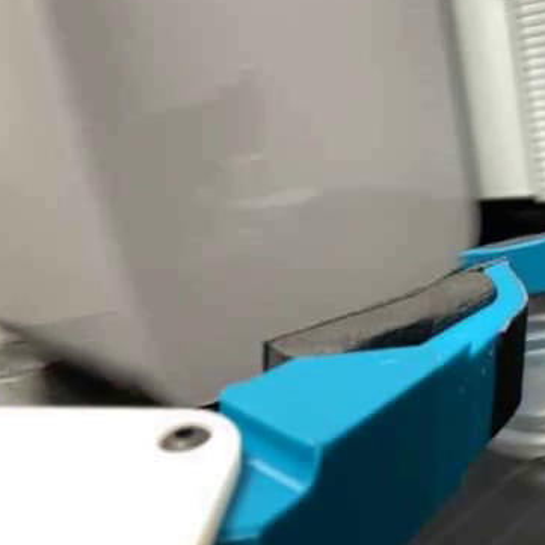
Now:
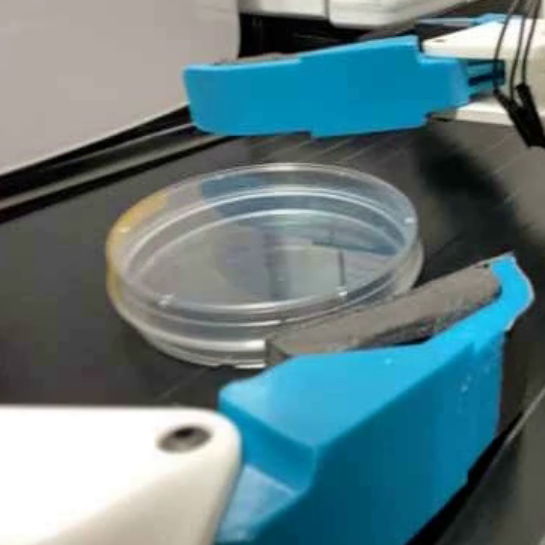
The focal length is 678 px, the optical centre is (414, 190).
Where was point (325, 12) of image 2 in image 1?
[532, 192]
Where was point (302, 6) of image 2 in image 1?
[515, 190]
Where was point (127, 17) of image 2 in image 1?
[400, 217]
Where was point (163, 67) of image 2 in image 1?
[422, 249]
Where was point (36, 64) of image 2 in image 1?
[351, 258]
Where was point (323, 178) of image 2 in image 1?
out of view
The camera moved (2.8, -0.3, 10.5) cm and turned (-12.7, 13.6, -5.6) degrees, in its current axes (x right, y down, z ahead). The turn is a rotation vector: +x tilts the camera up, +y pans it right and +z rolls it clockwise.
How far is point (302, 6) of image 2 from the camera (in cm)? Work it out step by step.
Match in image 1: (515, 190)
Lens distortion: small
Corrected for the turn = (515, 190) rotated by (12.7, -13.6, 5.6) degrees = (360, 39)
Shift in x = 360 − 302 = 58 px
Pixels from centre = 360 − 414 = -54 px
Depth = (focal length × move right − pixels from centre × move ahead) / shift = (678 × 2.8 − (-54) × 10.5) / 58 = (1898.4 − (-567)) / 58 = 2465.4 / 58 = 42.5 cm
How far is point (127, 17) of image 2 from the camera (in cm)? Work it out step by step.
Match in image 1: (400, 217)
Lens distortion: small
Corrected for the turn = (400, 217) rotated by (12.7, -13.6, 5.6) degrees = (238, 53)
Shift in x = 238 − 127 = 111 px
Pixels from centre = 238 − 414 = -176 px
Depth = (focal length × move right − pixels from centre × move ahead) / shift = (678 × 2.8 − (-176) × 10.5) / 111 = (1898.4 − (-1848)) / 111 = 3746.4 / 111 = 33.8 cm
